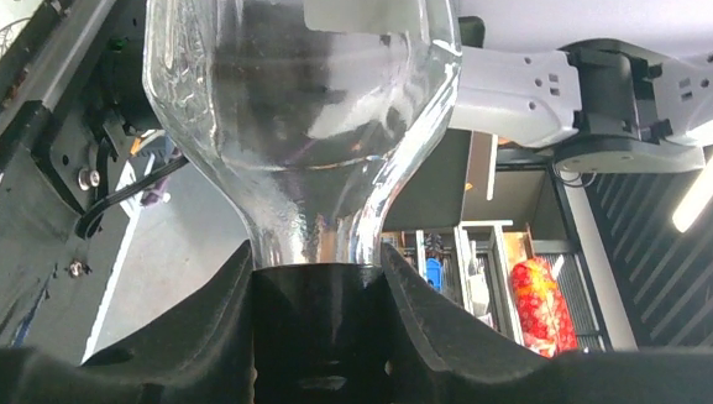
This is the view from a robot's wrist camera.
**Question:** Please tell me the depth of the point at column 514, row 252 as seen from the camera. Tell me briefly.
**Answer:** Depth: 481.4 cm.

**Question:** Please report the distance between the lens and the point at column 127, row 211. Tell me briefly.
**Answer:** The point at column 127, row 211 sits about 38.1 cm away.

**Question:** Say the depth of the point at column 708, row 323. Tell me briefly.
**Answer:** Looks like 409.8 cm.

